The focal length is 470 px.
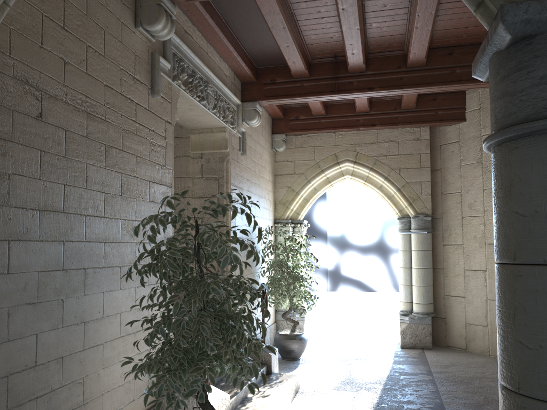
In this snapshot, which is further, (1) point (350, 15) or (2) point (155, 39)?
(1) point (350, 15)

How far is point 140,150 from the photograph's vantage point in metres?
3.00

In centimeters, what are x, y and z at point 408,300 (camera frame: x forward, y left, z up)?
(639, -182, -99)

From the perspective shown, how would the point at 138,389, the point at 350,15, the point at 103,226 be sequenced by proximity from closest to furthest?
the point at 103,226 → the point at 138,389 → the point at 350,15

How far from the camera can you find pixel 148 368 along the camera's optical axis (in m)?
2.10

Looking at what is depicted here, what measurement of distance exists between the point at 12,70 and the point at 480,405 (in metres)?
4.05

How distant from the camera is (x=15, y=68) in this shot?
1.98 meters

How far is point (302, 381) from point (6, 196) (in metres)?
3.54

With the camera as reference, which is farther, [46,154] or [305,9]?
[305,9]

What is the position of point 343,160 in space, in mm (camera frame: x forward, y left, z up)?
(6553, -965, 923)

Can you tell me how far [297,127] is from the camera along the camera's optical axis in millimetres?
6576

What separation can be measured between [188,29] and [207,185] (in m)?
1.54

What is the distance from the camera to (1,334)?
6.18ft

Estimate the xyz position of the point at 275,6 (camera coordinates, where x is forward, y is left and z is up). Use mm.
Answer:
(3576, -14, 1666)

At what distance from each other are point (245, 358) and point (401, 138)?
4.79 metres

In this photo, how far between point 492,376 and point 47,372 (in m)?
4.34

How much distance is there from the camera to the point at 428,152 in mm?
6293

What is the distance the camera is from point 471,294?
5.96 metres

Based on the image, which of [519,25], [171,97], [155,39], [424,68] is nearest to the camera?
[519,25]

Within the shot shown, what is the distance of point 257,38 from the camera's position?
448 cm

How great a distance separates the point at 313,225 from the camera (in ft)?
27.8

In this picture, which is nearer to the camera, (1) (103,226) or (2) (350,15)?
(1) (103,226)

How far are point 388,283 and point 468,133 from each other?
120 inches
